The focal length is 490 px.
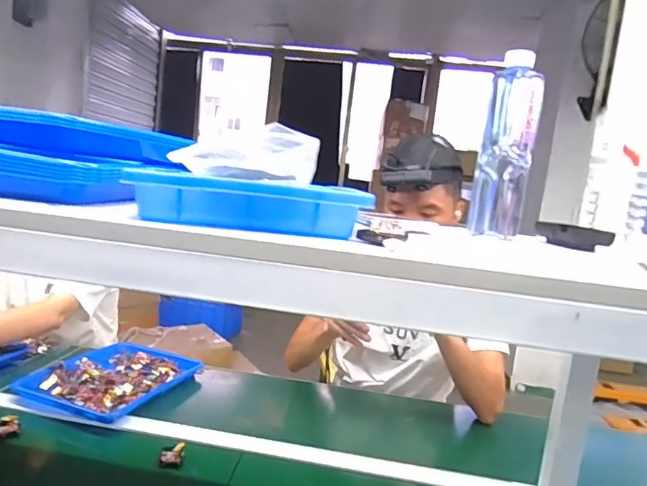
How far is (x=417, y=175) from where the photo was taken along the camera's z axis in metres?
0.960

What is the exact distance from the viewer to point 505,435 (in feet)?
3.178

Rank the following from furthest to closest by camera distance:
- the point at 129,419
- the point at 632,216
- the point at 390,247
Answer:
the point at 129,419 → the point at 632,216 → the point at 390,247

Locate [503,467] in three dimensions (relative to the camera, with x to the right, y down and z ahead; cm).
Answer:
(32.8, 41.3, 93.4)

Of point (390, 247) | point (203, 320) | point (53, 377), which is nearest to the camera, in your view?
point (390, 247)

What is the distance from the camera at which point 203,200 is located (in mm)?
420

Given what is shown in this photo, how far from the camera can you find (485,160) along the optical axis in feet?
2.018

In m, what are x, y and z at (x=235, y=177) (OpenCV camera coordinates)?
(-0.076, -0.055, 0.418)

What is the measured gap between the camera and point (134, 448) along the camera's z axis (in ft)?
2.583

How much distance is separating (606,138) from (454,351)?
506mm

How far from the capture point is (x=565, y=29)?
241.9 centimetres

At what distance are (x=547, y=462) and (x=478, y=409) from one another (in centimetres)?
20.6

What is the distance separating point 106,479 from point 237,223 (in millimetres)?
972

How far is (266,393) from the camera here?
40.62 inches

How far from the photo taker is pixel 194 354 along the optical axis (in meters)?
2.336

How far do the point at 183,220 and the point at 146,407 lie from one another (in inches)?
24.38

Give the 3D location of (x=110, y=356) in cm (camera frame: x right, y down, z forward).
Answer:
(-47.5, 25.3, 107.2)

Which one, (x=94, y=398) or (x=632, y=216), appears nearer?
(x=632, y=216)

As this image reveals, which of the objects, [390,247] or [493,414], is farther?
[493,414]

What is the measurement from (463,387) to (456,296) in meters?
0.673

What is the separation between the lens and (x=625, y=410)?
2418 millimetres

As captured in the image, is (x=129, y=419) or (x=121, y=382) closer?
(x=129, y=419)

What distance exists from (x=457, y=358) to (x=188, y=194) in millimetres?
745
